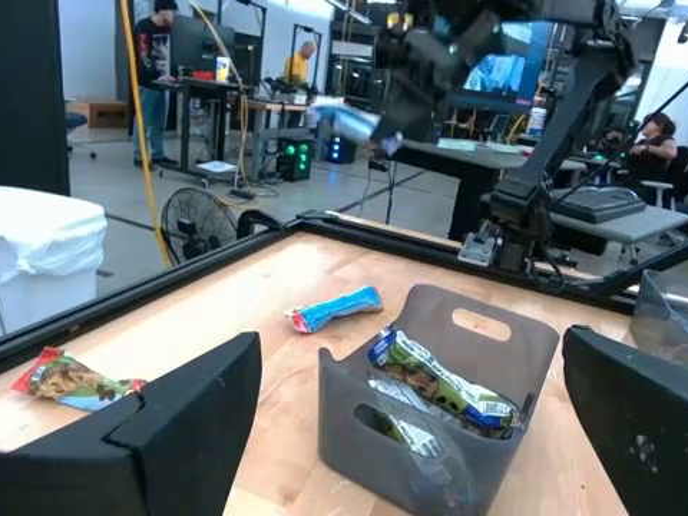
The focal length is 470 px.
checking depth order, the spot at x=341, y=36 or the spot at x=541, y=35 nearer the camera? Tell me briefly.
Answer: The spot at x=541, y=35 is the nearer one.
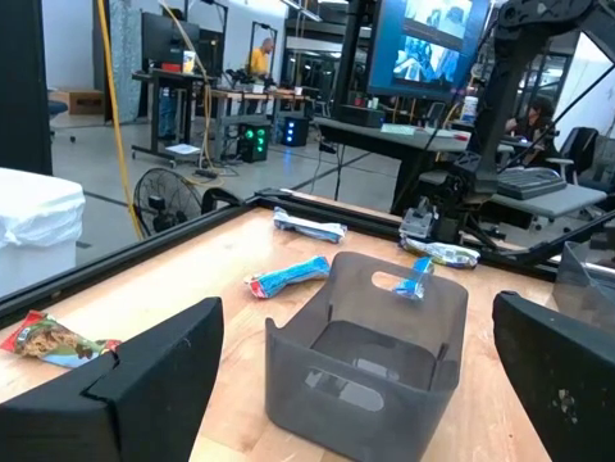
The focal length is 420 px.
checking depth order, the spot at x=182, y=412 or the spot at x=400, y=179 nearer the camera? Tell me briefly.
Answer: The spot at x=182, y=412 is the nearer one.
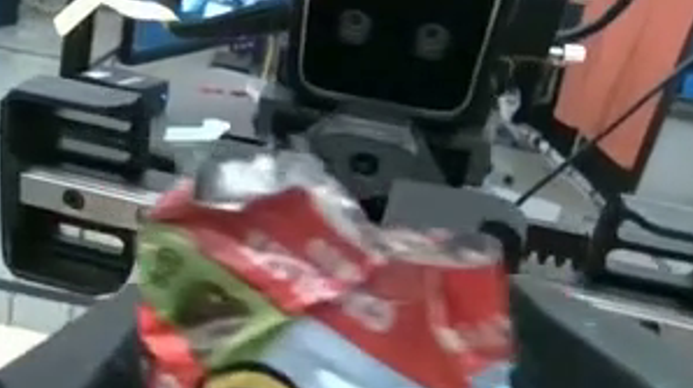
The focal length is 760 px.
checking depth order, the spot at x=403, y=166 or the spot at x=159, y=303 nearer the camera? Tell me briefly.
Answer: The spot at x=159, y=303 is the nearer one.
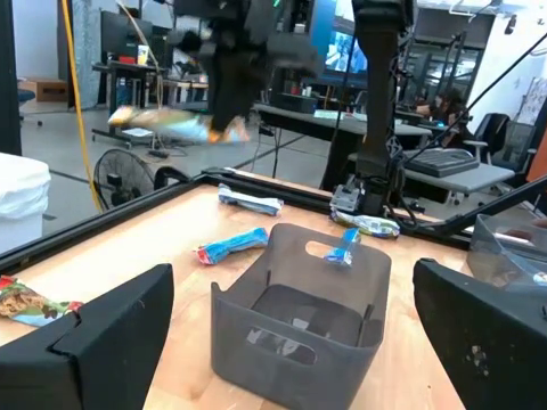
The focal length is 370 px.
checking depth order, the spot at x=443, y=30 or the spot at x=76, y=249 nearer the camera? Tell me briefly.
Answer: The spot at x=76, y=249 is the nearer one.
